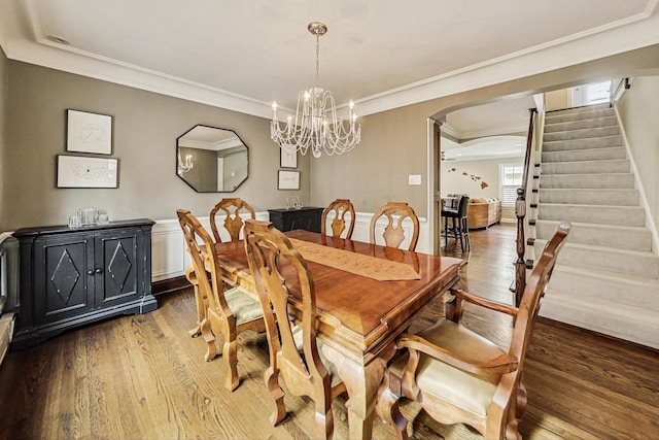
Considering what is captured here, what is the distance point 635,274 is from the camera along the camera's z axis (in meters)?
2.57

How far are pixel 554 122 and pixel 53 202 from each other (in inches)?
287

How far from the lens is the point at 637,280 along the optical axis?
2.42 m

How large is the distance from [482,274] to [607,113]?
11.3ft

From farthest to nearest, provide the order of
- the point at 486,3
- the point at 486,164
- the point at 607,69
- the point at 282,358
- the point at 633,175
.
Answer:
the point at 486,164, the point at 633,175, the point at 607,69, the point at 486,3, the point at 282,358

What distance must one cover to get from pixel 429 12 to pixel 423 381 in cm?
241

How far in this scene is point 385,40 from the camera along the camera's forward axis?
242 centimetres

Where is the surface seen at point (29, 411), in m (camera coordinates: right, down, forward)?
(-1.64, 1.04, 1.51)

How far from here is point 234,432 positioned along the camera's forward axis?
54.4 inches

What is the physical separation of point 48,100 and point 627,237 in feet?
18.9

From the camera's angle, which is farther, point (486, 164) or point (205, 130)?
point (486, 164)

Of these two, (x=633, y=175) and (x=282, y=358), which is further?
(x=633, y=175)

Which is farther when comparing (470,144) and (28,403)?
(470,144)

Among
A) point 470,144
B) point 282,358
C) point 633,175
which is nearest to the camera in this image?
point 282,358

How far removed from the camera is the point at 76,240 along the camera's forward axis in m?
2.35

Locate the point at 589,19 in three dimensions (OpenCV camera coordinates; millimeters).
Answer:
(1994, -1540, 2117)

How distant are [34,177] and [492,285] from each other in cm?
493

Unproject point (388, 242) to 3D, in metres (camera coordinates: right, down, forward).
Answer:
(0.52, 0.20, 2.42)

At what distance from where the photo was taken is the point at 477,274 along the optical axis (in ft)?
12.6

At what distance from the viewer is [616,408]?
152 centimetres

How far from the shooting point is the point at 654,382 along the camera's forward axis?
5.64ft

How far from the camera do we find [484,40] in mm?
2420

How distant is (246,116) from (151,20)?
6.17ft
